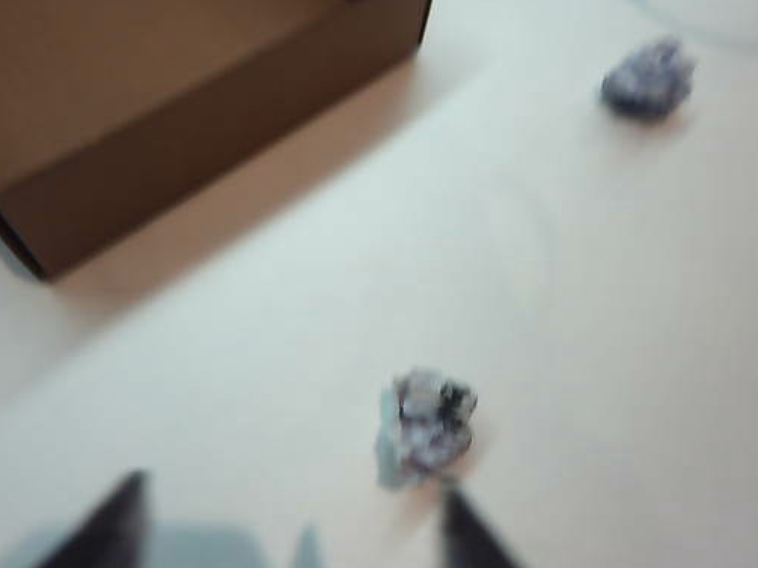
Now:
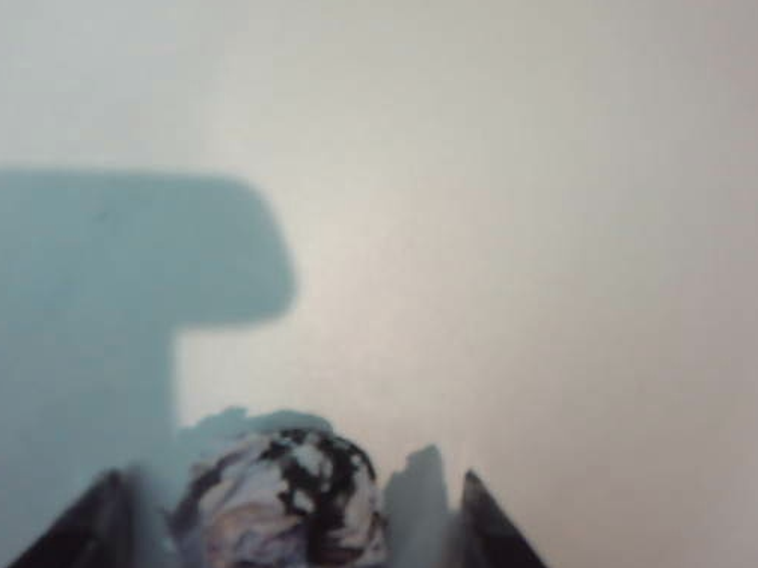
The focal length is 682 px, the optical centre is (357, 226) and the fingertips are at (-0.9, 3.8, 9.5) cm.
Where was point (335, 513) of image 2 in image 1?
[457, 402]
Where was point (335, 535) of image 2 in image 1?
[454, 410]
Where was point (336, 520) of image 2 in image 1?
[457, 404]
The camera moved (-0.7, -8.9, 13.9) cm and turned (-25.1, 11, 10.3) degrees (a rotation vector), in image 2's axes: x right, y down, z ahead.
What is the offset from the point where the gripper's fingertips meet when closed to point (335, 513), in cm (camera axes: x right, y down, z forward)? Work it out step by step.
In image 1: (457, 402)
Lens distortion: small
With the camera's turn undone = (457, 402) rotated by (25.1, -11, -10.3) degrees = (326, 90)
Shift in y = 90 - 513 = -423 px
Pixels from centre = 90 - 226 = -136 px
Depth = (focal length * move down - pixels from centre * move ahead) / shift = (682 * (-8.9) - (-136) * 13.9) / (-423) = (-6069.8 - (-1890.4)) / (-423) = -4179.4 / (-423) = 9.9 cm
Right of the camera = (x - centre x) * depth / focal length = (335 - 357) * 9.9 / 682 = -0.3 cm
Down from the camera = (y - centre y) * depth / focal length = (513 - 226) * 9.9 / 682 = 4.2 cm
From the fingertips = (right, down, depth) - fingertips = (-0.3, 4.2, 9.9) - (-0.9, 3.8, 9.5) = (0.6, 0.4, 0.4) cm
If I closed now, would that point be between the fingertips? yes
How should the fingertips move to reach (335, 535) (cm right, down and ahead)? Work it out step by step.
In image 1: (454, 410)
Lens distortion: small
With the camera's turn undone = (454, 410) rotated by (25.1, -11, -10.3) degrees = (324, 98)
Shift in y = 98 - 535 = -437 px
Pixels from centre = 98 - 226 = -128 px
Depth = (focal length * move down - pixels from centre * move ahead) / shift = (682 * (-8.9) - (-128) * 13.9) / (-437) = (-6069.8 - (-1779.2)) / (-437) = -4290.6 / (-437) = 9.8 cm
Right of the camera = (x - centre x) * depth / focal length = (335 - 357) * 9.8 / 682 = -0.3 cm
Down from the camera = (y - centre y) * depth / focal length = (535 - 226) * 9.8 / 682 = 4.4 cm
From the fingertips = (right, down, depth) - fingertips = (-0.3, 4.4, 9.8) - (-0.9, 3.8, 9.5) = (0.6, 0.6, 0.3) cm
If I closed now, would that point be between the fingertips? yes
